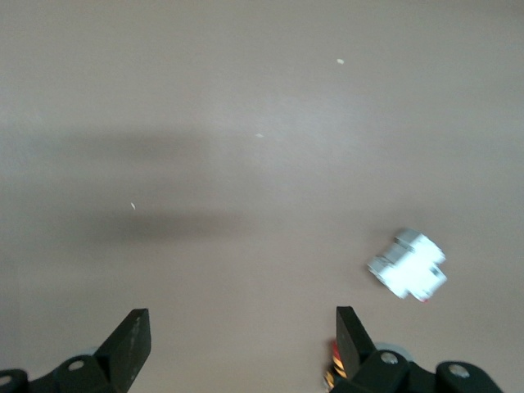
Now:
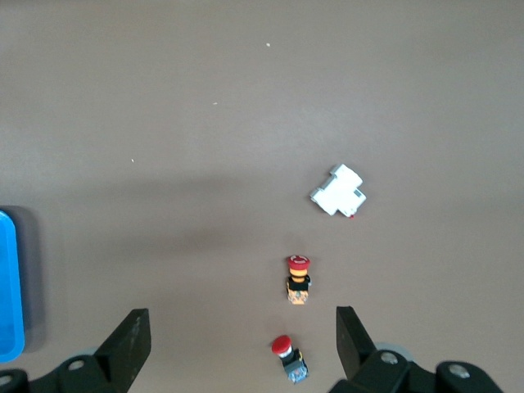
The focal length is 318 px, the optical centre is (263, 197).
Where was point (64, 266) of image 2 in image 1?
[18, 345]
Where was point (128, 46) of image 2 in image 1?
[141, 38]
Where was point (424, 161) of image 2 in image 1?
[508, 230]
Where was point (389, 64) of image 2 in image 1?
[487, 105]
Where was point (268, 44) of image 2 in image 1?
[340, 61]
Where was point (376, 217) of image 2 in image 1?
[442, 294]
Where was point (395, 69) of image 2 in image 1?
[493, 112]
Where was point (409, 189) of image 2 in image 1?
[486, 263]
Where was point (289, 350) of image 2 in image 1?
out of view
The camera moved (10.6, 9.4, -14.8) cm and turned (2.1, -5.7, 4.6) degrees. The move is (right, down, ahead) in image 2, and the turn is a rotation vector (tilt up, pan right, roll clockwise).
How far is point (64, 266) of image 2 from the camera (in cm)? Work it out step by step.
Match in image 1: (18, 345)
Lens distortion: small
Without the rotation = (18, 345) rotated by (-2.1, 5.7, -4.6) degrees = (73, 366)
Shift in y = 366 - 266 = 100 px
Pixels from centre = 366 - 197 = 169 px
Depth = (focal length × move down - pixels from centre × move ahead) / shift = (318 × 9.4 - 169 × (-14.8)) / 100 = (2989.2 - (-2501.2)) / 100 = 5490.4 / 100 = 54.9 cm
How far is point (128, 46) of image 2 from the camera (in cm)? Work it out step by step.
Match in image 1: (141, 38)
Lens distortion: small
Without the rotation = (141, 38) rotated by (-2.1, 5.7, -4.6) degrees = (167, 66)
Shift in x = 167 - 128 = 39 px
Pixels from centre = 167 - 263 = -96 px
Depth = (focal length × move right - pixels from centre × move ahead) / shift = (318 × 10.6 - (-96) × (-14.8)) / 39 = (3370.8 - 1420.8) / 39 = 1950 / 39 = 50.0 cm
